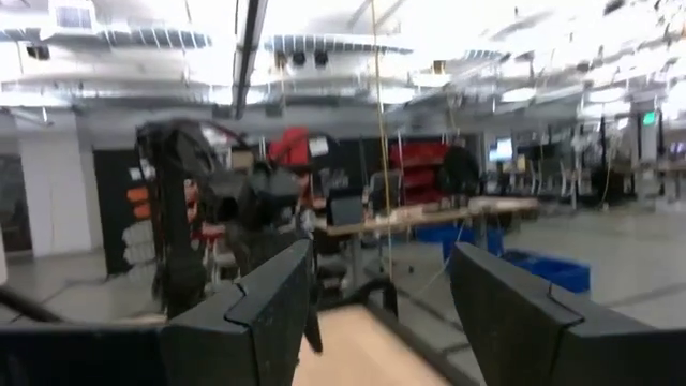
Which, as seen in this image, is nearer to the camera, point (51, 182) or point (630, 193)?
point (51, 182)

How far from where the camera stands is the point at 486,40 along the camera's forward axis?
430.1 cm

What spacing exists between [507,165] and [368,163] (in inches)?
81.37

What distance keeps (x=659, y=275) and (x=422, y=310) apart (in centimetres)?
206.2

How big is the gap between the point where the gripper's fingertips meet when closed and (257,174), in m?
0.34

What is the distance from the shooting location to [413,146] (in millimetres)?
5209

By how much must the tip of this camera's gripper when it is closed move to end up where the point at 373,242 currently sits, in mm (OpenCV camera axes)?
(329, 539, 3968)

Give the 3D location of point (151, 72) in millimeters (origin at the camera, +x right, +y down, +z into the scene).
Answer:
(-2401, -1530, 4270)

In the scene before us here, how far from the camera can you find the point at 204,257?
2.239 ft

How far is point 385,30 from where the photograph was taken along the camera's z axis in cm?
397.6

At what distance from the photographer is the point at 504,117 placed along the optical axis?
5175 mm

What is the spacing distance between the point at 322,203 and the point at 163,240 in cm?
194.1

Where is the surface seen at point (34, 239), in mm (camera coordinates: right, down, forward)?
(-3916, 559, 4326)

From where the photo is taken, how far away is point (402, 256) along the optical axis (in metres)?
4.31

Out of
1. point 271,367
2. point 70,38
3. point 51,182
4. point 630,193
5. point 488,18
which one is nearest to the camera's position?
point 271,367

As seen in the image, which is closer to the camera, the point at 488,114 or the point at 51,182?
the point at 51,182

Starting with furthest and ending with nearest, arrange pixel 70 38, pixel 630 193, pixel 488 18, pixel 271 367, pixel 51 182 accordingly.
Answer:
1. pixel 630 193
2. pixel 51 182
3. pixel 488 18
4. pixel 70 38
5. pixel 271 367

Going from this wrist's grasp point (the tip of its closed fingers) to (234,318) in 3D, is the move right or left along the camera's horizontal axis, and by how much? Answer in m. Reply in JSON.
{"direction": "left", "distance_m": 0.030}

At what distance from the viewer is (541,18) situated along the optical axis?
3927mm

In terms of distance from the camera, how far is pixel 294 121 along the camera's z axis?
16.539 feet

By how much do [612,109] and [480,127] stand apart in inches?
67.92

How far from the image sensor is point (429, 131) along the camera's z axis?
529.7cm

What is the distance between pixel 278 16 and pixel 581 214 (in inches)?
198.98

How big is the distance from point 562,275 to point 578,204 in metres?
2.71

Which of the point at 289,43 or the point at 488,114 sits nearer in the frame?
the point at 289,43

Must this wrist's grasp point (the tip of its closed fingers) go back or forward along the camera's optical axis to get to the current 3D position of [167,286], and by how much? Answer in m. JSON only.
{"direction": "forward", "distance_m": 0.520}

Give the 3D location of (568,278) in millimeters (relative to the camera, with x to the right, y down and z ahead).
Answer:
(1835, 679, 2812)
